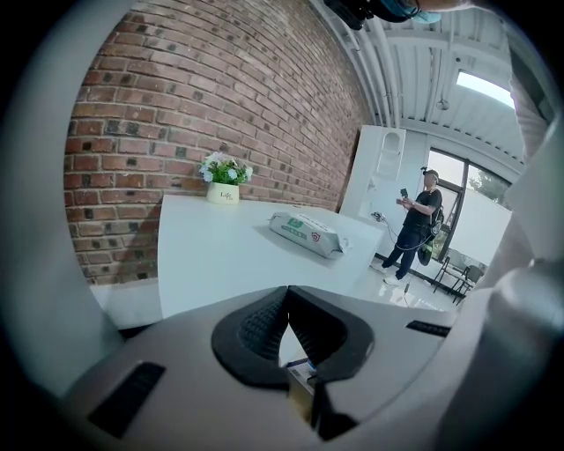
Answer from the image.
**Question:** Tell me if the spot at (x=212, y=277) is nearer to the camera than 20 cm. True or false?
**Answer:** True

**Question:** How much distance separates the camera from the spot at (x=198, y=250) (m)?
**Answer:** The camera is 0.18 m from the spot at (x=198, y=250).

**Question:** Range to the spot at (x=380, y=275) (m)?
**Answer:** Maybe 1.68 m.

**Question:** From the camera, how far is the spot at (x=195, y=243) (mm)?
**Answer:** Looks like 190 mm.

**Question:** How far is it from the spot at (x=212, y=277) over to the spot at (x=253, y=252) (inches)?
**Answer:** The distance is about 3 in.

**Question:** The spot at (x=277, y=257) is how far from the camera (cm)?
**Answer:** Somewhere near 22 cm.

